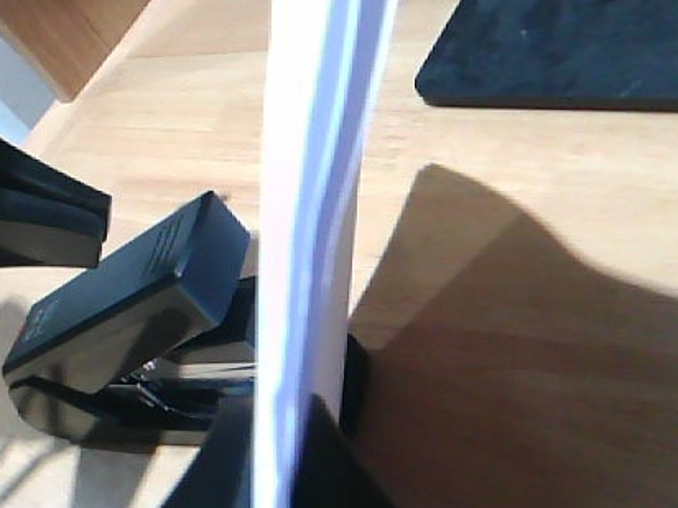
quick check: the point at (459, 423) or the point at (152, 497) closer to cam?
point at (459, 423)
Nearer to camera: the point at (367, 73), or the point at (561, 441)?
point at (367, 73)
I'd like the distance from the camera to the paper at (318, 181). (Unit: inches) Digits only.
3.3
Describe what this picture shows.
A black stapler lies on a sunlit wooden surface behind an upright white sheet that looks like paper, with a flat dark object at the top right.
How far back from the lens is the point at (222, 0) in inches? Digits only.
19.9
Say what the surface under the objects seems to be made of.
It seems to be made of light-coloured wood.
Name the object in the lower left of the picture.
a black stapler
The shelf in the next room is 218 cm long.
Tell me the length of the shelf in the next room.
The shelf in the next room is 218 cm long.
